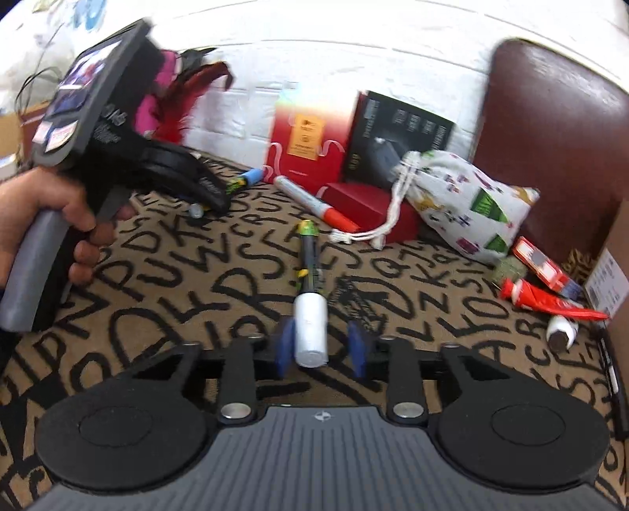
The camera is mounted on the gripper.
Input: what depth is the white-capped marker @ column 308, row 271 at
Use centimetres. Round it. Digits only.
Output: 18
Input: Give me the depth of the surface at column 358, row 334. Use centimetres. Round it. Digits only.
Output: 11
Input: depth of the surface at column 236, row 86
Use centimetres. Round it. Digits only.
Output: 39
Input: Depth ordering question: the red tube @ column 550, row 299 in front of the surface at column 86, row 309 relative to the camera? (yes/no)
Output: no
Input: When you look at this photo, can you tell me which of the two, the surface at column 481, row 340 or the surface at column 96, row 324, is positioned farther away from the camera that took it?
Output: surface at column 481, row 340
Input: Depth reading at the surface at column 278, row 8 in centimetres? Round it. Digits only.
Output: 30
